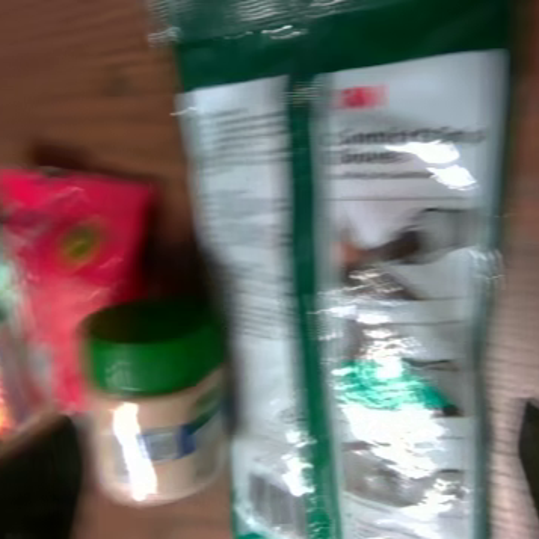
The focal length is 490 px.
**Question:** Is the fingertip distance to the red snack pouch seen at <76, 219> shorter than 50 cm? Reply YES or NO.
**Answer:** YES

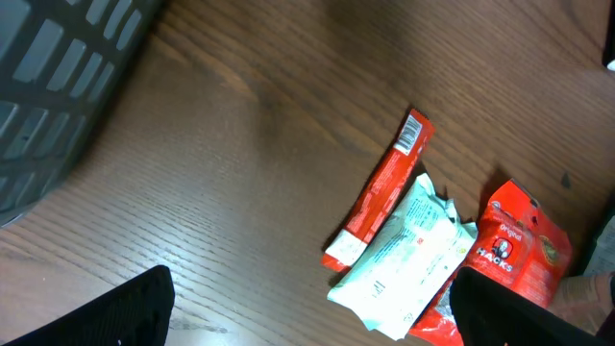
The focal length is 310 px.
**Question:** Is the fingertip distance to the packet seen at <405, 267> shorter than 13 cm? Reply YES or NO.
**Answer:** NO

